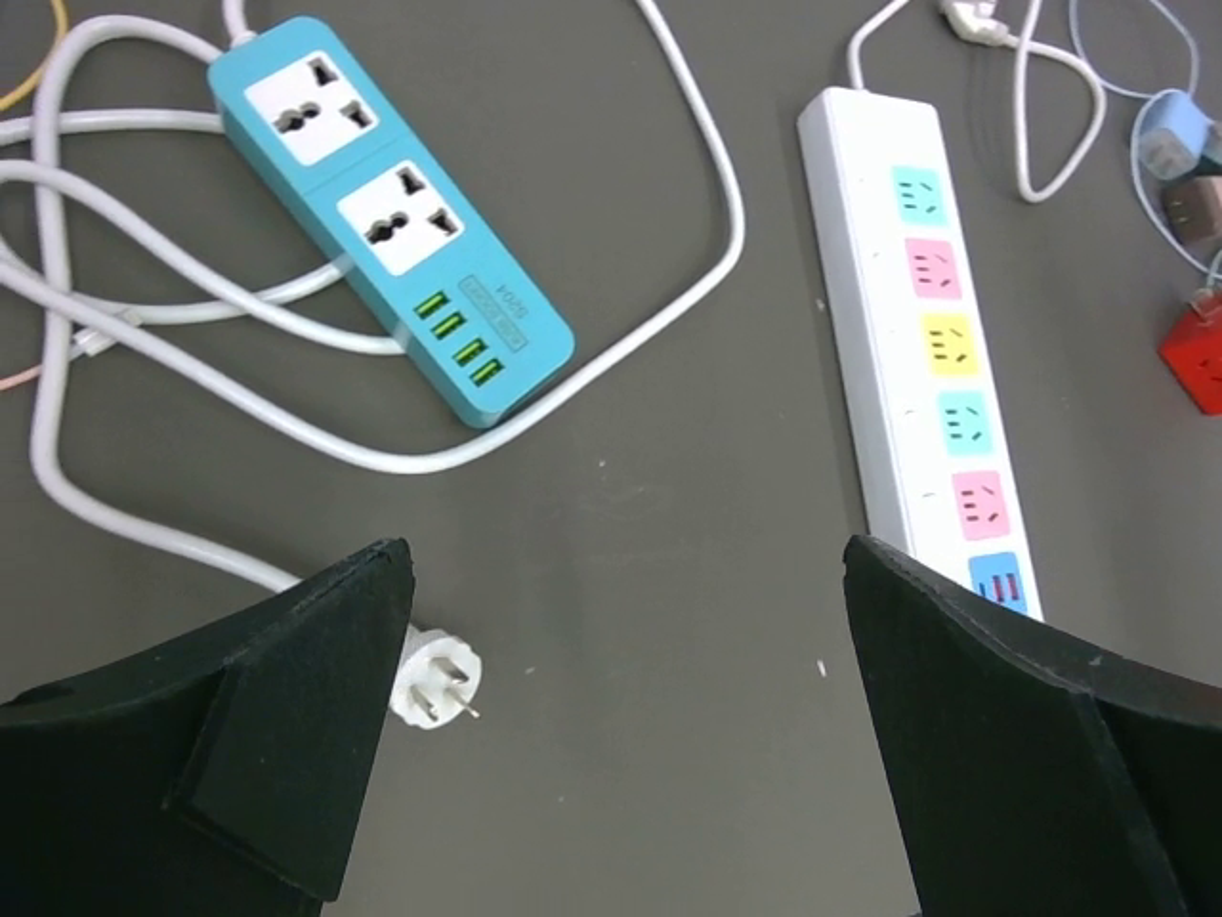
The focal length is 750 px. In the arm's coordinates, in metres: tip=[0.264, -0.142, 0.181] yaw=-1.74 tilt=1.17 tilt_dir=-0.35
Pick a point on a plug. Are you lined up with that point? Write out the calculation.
Plug: pixel (440, 677)
Spot straight below the gripper: (472, 609)
Error right in the picture ≈ -0.015 m
Error up in the picture ≈ -0.025 m
Picture right, in the arm's axes = (cos(yaw), sin(yaw)) = (cos(-1.74), sin(-1.74)) = (-0.168, -0.986)
Picture up, in the arm's axes = (-sin(yaw), cos(yaw)) = (0.986, -0.168)
Move = error right × picture right + error up × picture up = -0.015 × (-0.168, -0.986) + (-0.025) × (0.986, -0.168) = (-0.022, 0.019) m
New position = tip + move = (0.264, -0.142) + (-0.022, 0.019) = (0.242, -0.123) m
Distance to move = √((-0.022)² + 0.019²) = 0.029 m
Lined up (within 0.02 m)? 0.029 ≥ 0.02, so no
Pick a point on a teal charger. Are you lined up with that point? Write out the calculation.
Teal charger: pixel (308, 115)
Spot straight below the gripper: (472, 609)
Error right in the picture ≈ -0.078 m
Error up in the picture ≈ 0.171 m
Picture right, in the arm's axes = (cos(yaw), sin(yaw)) = (cos(-1.74), sin(-1.74)) = (-0.168, -0.986)
Picture up, in the arm's axes = (-sin(yaw), cos(yaw)) = (0.986, -0.168)
Move = error right × picture right + error up × picture up = -0.078 × (-0.168, -0.986) + 0.171 × (0.986, -0.168) = (0.182, 0.048) m
New position = tip + move = (0.264, -0.142) + (0.182, 0.048) = (0.446, -0.094) m
Distance to move = √(0.182² + 0.048²) = 0.188 m
Lined up (within 0.02 m)? 0.188 ≥ 0.02, so no
